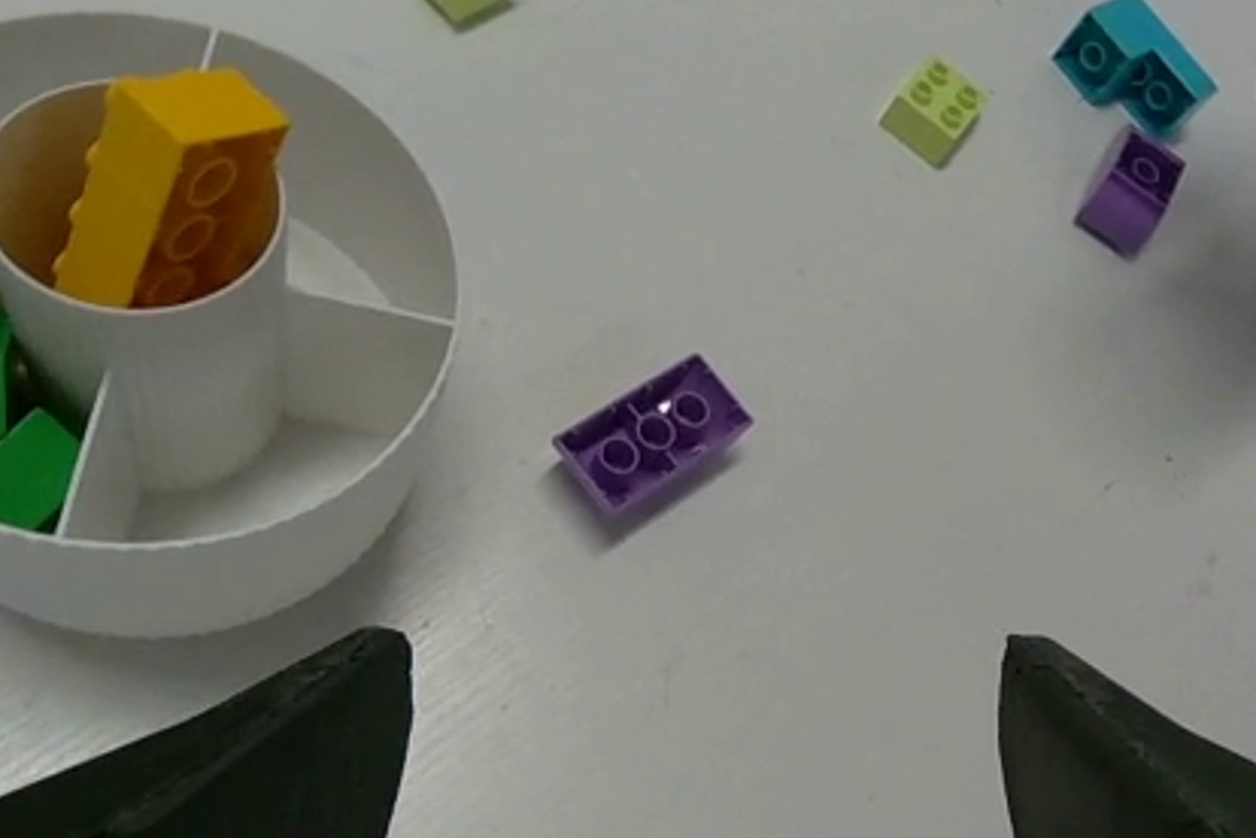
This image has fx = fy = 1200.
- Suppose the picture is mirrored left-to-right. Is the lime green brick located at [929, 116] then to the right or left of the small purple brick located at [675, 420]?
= left
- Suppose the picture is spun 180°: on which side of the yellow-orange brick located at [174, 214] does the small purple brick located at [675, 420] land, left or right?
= left
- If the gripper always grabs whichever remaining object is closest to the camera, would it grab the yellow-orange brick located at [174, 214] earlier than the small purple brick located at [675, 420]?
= yes
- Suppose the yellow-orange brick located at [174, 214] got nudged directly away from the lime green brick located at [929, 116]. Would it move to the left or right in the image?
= left
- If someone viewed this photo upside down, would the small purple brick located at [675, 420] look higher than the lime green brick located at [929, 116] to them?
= yes
